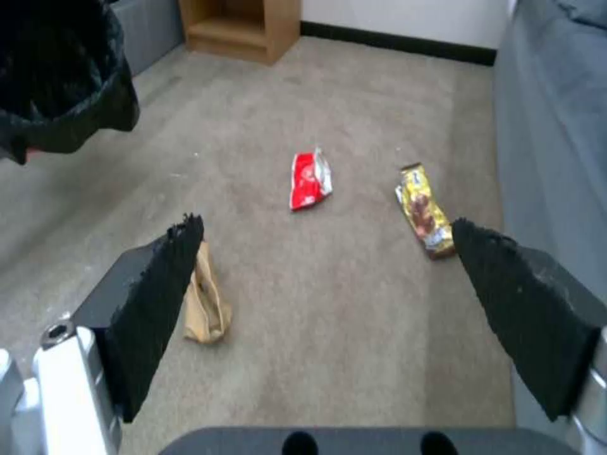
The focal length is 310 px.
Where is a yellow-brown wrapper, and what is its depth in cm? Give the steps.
Pixel: (423, 211)
Endpoints: (407, 219), (438, 205)
Apparent span = sqrt((438 - 407)^2 + (219 - 205)^2) = 34 px
Real span: about 7.2 cm
Depth = focal length * real span / apparent span = 310 * 7.2 / 34 = 65.6 cm
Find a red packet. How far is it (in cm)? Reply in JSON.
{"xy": [310, 179], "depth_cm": 73.4}
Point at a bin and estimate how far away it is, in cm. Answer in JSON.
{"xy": [57, 76], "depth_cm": 54.4}
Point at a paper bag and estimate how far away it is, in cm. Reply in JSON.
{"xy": [205, 303], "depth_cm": 51.1}
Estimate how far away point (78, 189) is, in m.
0.763
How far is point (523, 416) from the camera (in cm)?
41.6
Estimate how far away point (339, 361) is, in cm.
50.2
